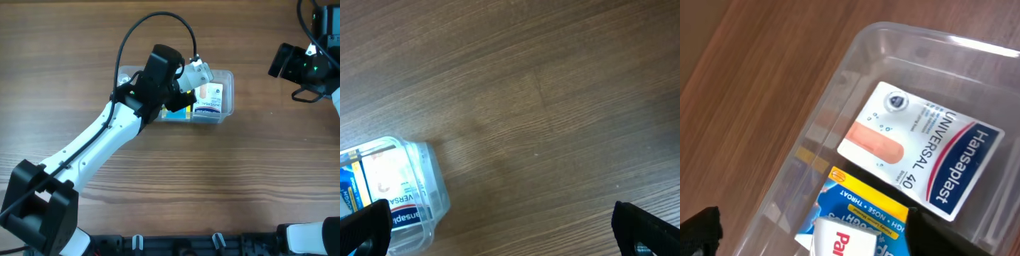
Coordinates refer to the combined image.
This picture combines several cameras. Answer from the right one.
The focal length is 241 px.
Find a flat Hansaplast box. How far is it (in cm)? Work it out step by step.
Position in the image: (921, 151)
Endpoints: (863, 107), (979, 178)
Size in pixels = √((979 − 863)² + (178 − 107)²) = 136 px
Real size ≈ 10.6 cm
Distance from the camera = focal length × real size ÷ size in pixels = 241 × 10.6 ÷ 136 = 18.8 cm
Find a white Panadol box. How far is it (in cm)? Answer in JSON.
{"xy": [844, 249], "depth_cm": 18.4}
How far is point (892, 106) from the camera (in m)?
0.214
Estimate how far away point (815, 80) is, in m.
0.302
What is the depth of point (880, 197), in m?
0.205
